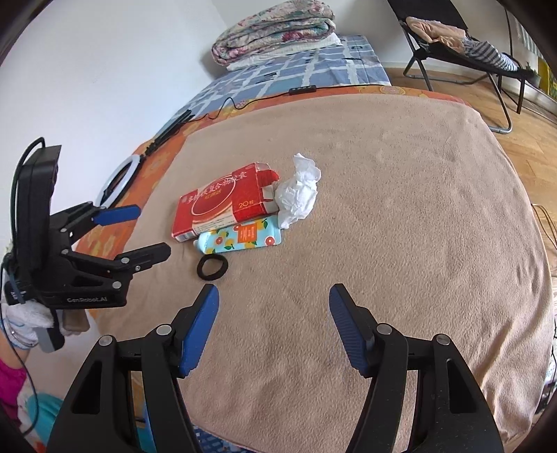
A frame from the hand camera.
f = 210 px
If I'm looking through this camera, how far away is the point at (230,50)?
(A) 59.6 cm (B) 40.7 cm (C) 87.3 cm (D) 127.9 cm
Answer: C
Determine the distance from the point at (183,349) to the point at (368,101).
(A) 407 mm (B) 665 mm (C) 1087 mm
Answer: A
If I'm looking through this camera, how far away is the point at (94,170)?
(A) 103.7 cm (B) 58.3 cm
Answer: B
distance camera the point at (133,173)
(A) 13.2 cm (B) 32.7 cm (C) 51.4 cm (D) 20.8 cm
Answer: C
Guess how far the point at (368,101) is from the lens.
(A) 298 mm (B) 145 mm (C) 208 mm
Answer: A
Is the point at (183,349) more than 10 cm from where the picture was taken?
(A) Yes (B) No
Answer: B
